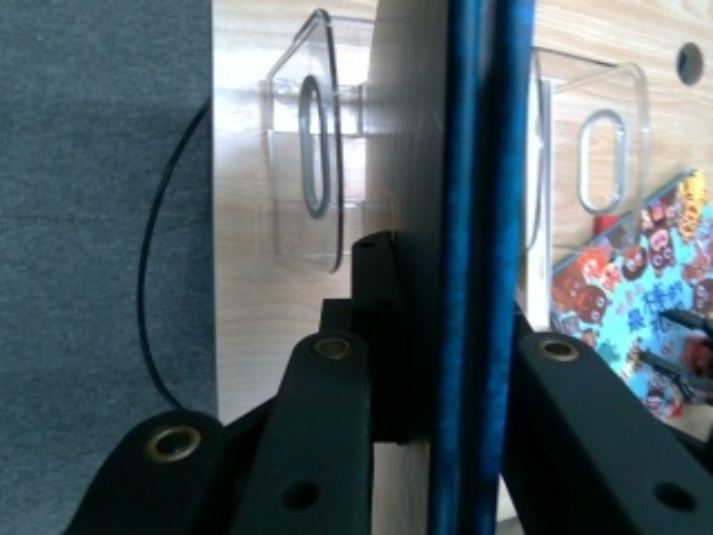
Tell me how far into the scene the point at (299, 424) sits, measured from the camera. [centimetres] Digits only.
6.1
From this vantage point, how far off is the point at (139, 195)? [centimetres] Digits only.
93.5
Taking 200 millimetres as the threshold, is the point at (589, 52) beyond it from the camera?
Yes.
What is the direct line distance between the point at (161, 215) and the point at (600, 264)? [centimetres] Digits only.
78.6
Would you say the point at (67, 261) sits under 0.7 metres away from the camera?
No.
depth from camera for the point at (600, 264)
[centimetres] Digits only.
51.4
